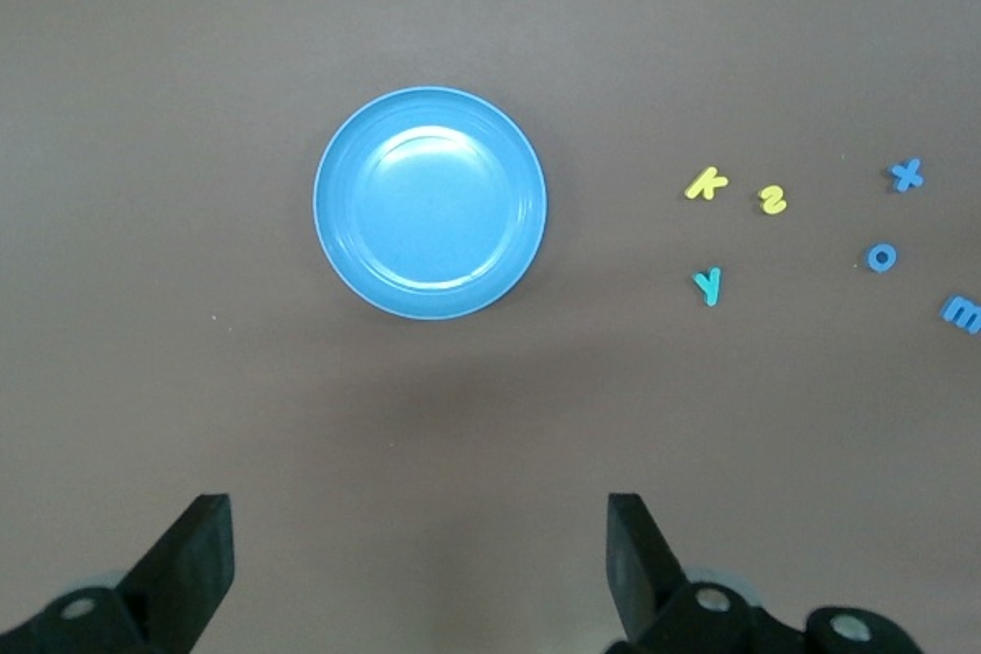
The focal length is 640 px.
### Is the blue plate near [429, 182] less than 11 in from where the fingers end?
nope

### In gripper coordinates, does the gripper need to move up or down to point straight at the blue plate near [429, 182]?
up

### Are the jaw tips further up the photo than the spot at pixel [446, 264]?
nope

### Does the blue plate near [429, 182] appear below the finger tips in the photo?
nope

